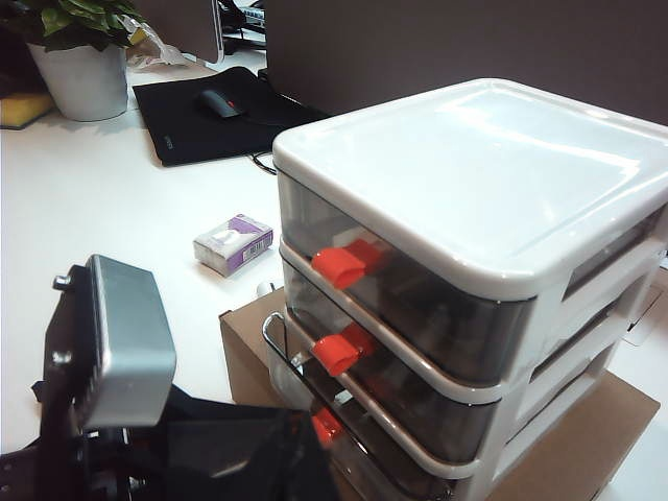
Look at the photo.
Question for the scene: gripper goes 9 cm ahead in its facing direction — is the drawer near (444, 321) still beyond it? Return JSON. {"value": false}
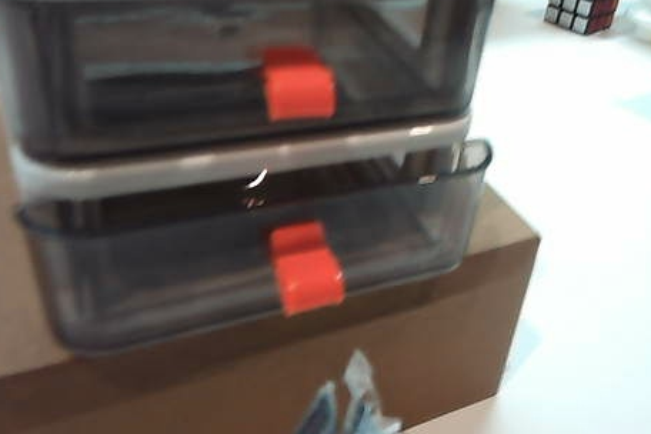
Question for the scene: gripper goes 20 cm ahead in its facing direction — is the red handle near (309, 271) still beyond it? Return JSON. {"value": false}
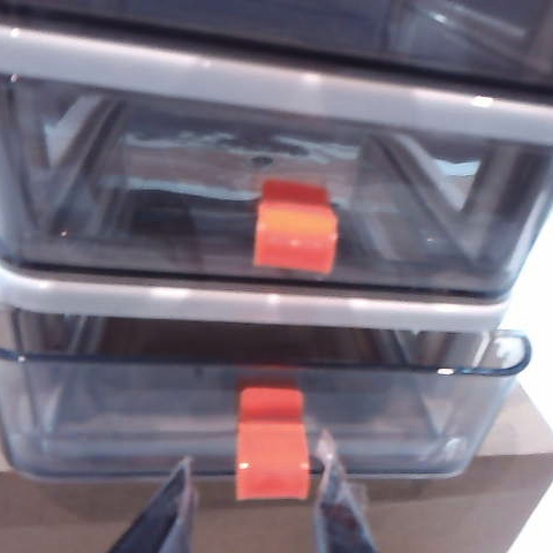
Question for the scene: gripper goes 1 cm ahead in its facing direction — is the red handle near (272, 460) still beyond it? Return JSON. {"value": true}
